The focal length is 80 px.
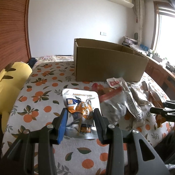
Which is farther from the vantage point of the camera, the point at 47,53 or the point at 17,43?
the point at 47,53

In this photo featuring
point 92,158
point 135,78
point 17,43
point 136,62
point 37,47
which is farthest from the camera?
point 37,47

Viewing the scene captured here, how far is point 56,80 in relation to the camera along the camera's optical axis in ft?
0.927

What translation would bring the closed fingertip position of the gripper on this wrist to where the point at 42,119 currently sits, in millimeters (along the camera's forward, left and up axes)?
(30, 93, -36)

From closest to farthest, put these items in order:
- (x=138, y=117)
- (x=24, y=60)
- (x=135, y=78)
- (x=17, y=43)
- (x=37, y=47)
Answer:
(x=138, y=117) < (x=135, y=78) < (x=17, y=43) < (x=24, y=60) < (x=37, y=47)

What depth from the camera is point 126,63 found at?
0.266 meters

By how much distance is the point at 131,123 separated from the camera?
17.8 centimetres

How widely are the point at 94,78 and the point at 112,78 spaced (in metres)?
0.067

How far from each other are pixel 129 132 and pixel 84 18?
2113mm

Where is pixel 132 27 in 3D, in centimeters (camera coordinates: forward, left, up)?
(164.8, -135.4, 172.2)

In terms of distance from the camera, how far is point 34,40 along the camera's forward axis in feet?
4.719

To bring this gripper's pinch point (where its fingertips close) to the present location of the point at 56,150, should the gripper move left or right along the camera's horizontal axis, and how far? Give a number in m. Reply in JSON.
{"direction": "left", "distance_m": 0.045}

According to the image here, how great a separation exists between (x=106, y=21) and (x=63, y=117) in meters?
2.259

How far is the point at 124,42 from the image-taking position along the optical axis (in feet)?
6.118

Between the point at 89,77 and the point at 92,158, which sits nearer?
the point at 92,158

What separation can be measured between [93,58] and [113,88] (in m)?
0.106

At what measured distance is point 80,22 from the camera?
1.468m

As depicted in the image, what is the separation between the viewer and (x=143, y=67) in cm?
29.0

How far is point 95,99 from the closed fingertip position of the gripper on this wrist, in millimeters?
29

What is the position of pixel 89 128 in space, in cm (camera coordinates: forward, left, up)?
(10.3, -0.4, -5.5)

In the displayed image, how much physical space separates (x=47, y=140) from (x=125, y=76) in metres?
0.328

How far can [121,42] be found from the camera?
1.948 meters

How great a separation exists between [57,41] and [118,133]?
2076 millimetres

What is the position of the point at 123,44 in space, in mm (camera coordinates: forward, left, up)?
(1893, -1017, 1174)

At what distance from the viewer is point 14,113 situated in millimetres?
148

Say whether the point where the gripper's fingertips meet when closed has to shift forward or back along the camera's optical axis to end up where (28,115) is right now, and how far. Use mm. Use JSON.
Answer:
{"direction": "forward", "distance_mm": 28}

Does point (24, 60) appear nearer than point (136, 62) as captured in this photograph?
No
